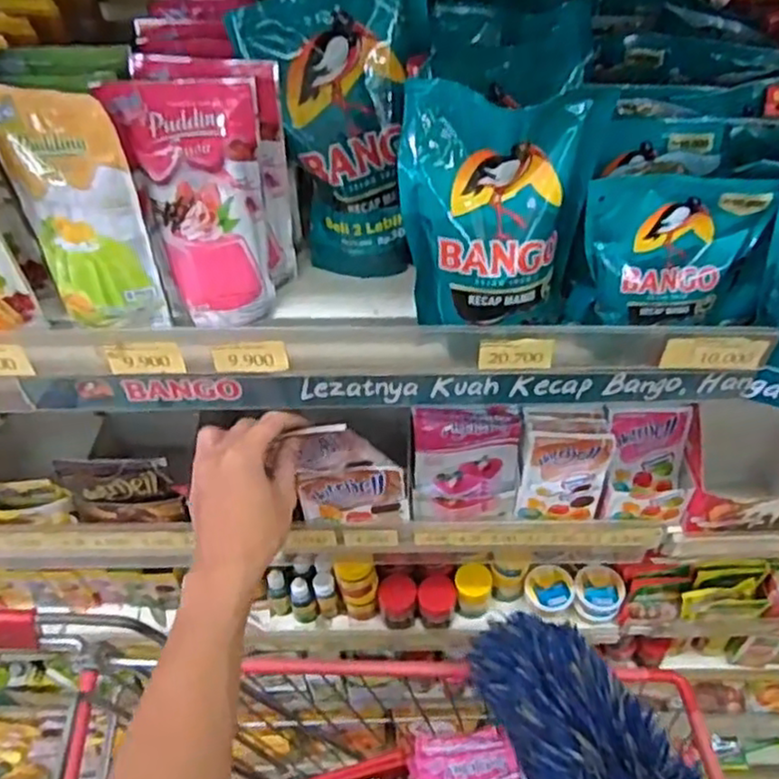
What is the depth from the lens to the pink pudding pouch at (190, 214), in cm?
48.5
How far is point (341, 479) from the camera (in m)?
0.60
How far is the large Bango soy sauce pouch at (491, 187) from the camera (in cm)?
44.0
